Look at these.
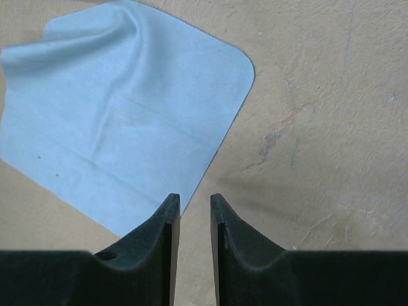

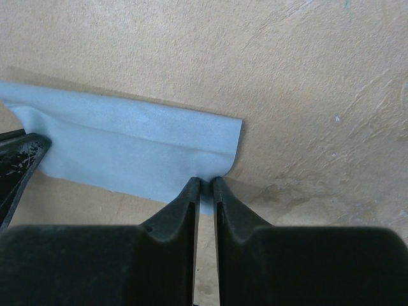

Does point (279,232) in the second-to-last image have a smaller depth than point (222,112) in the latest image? No
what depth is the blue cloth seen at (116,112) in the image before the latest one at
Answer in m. 0.175
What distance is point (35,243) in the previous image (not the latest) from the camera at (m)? 0.222
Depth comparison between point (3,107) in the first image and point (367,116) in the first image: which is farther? point (3,107) in the first image
